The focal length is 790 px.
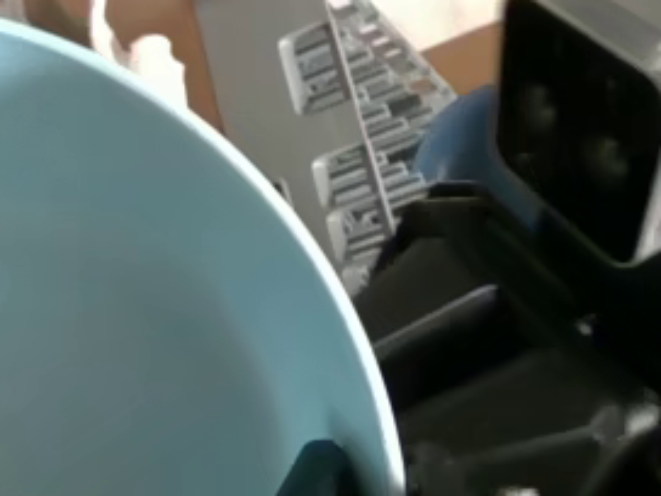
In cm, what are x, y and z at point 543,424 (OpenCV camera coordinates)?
(3.8, 3.1, 14.1)

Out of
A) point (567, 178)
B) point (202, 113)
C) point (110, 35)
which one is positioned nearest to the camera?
point (567, 178)

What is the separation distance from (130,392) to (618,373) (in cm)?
9.2

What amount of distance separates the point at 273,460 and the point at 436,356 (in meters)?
0.051

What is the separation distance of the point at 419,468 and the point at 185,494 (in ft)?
0.156

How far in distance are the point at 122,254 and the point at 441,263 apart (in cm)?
7.8

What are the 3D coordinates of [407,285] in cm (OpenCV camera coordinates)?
(1.6, 0.8, 16.3)

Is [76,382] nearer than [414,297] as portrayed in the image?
Yes

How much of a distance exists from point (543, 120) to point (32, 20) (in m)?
0.346

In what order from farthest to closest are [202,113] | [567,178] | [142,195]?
[202,113], [567,178], [142,195]

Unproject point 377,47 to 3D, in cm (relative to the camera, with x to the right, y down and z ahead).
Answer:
(4.7, -19.6, 75.9)

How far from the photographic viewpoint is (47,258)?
115 millimetres

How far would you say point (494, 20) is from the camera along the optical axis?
3.735 ft

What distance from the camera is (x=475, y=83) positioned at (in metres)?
1.149

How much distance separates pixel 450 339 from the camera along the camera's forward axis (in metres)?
0.155

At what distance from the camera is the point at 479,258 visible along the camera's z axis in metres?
0.170

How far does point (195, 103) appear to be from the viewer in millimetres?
555

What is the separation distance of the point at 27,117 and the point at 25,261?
2.5 centimetres

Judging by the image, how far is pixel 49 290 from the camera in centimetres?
11.7

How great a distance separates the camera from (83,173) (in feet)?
0.342

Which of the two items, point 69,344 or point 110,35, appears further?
point 110,35

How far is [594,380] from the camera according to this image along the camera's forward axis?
0.147 m

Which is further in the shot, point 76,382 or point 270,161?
point 270,161
